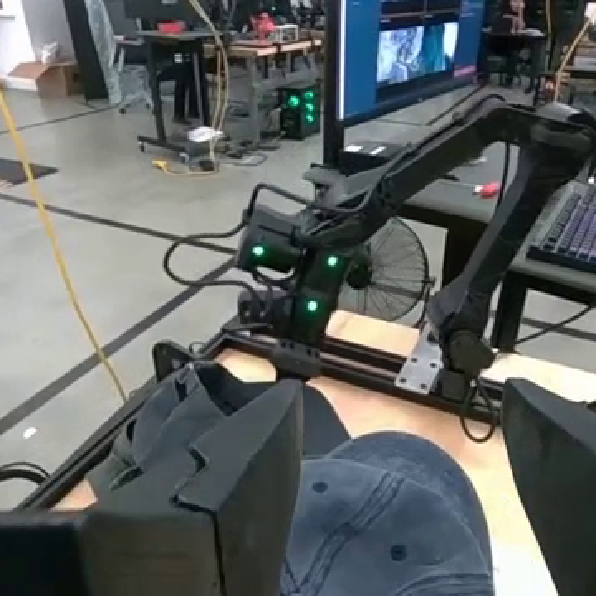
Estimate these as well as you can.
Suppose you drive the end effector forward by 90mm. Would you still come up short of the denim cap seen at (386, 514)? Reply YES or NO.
YES
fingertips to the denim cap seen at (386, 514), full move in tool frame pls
right by 11mm, down by 172mm, forward by 161mm
